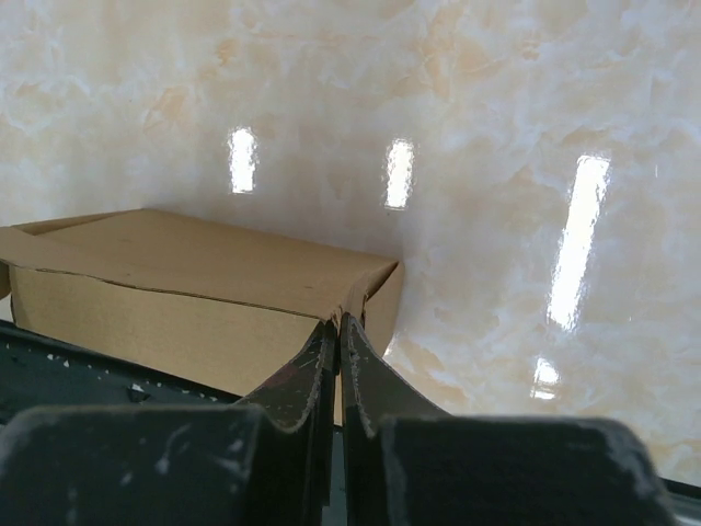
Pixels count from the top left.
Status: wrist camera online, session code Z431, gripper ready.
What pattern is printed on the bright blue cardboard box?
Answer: The box is plain brown, not blue.
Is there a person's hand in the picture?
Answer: No, there is no hand in view.
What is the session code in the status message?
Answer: Z431
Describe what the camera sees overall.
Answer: A dark two-fingered gripper reaches in from the bottom of the view, with its tips at the corner of a brown cardboard box. Around it is a shiny, cream and pale orange marbled surface with several bright light reflections. A dark edge with worn specks runs along the lower left.
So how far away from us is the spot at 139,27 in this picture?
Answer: Around 0.26 m.
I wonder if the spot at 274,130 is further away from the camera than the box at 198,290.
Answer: Yes.
